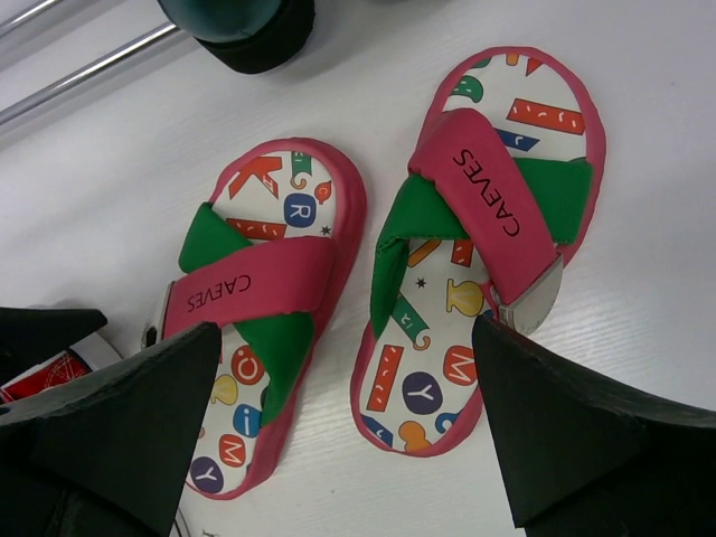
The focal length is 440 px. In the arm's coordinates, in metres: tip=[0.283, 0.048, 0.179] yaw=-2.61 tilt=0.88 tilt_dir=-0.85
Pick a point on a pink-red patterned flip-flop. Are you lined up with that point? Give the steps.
Pink-red patterned flip-flop: at (493, 209)
Going straight down, the gripper lands at: (393, 301)
Offset right in the image ≈ 0.053 m
Offset up in the image ≈ 0.047 m
Image right, in the arm's axes = (cos(yaw), sin(yaw)) = (cos(-2.61), sin(-2.61)) = (-0.862, -0.507)
Image up, in the arm's axes = (-sin(yaw), cos(yaw)) = (0.507, -0.862)
Move = offset right * image right + offset up * image up = 0.053 * (-0.862, -0.507) + 0.047 * (0.507, -0.862) = (-0.022, -0.067) m
Target = tip + move = (0.283, 0.048) + (-0.022, -0.067) = (0.261, -0.019) m
Distance to move = sqrt((-0.022)^2 + (-0.067)^2) = 0.071 m
Lined up (within 0.02 m)? 0.071 >= 0.02, so no
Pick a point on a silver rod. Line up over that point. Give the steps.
Silver rod: at (103, 64)
Going straight down, the gripper lands at: (393, 301)
Offset right in the image ≈ -0.221 m
Offset up in the image ≈ 0.175 m
Image right, in the arm's axes = (cos(yaw), sin(yaw)) = (cos(-2.61), sin(-2.61)) = (-0.862, -0.507)
Image up, in the arm's axes = (-sin(yaw), cos(yaw)) = (0.507, -0.862)
Move = offset right * image right + offset up * image up = -0.221 * (-0.862, -0.507) + 0.175 * (0.507, -0.862) = (0.279, -0.039) m
Target = tip + move = (0.283, 0.048) + (0.279, -0.039) = (0.562, 0.009) m
Distance to move = sqrt(0.279^2 + (-0.039)^2) = 0.282 m
Lined up to begin with (within 0.02 m)? 0.282 >= 0.02, so no
